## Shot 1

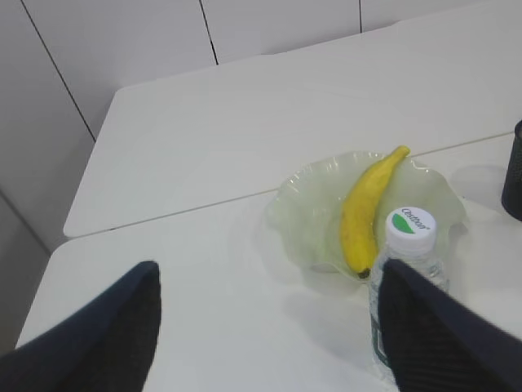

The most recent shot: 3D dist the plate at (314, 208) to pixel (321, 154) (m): 0.150
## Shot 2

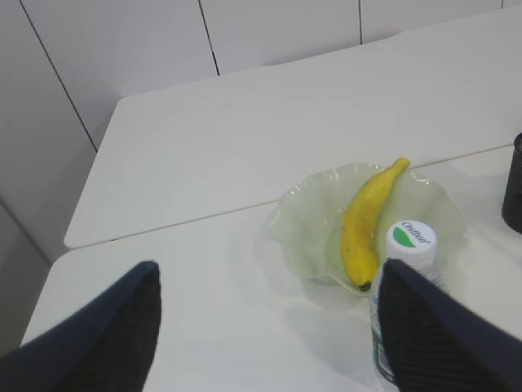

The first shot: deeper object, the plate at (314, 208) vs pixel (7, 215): pixel (7, 215)
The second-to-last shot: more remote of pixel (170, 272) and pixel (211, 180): pixel (211, 180)
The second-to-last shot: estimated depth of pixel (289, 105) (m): 0.813
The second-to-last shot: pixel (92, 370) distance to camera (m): 0.078
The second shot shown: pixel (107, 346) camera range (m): 0.085
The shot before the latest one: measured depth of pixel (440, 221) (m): 0.463
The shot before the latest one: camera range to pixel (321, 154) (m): 0.660
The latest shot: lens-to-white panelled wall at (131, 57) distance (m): 1.011
